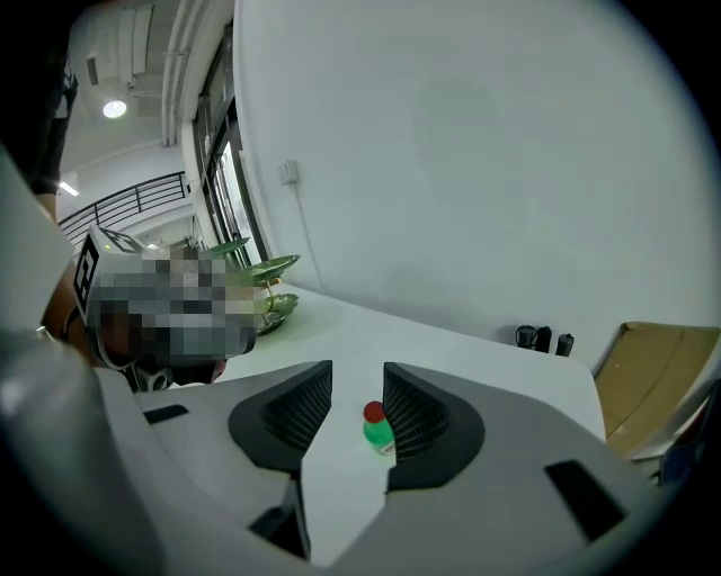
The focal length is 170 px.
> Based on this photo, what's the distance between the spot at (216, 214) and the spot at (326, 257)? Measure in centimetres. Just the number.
334.5
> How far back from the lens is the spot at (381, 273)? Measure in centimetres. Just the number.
55.2
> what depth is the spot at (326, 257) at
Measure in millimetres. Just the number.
683
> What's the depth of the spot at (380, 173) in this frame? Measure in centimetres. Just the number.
41.0
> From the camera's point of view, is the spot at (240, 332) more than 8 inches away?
no
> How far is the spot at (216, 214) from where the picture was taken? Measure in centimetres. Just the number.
253.8
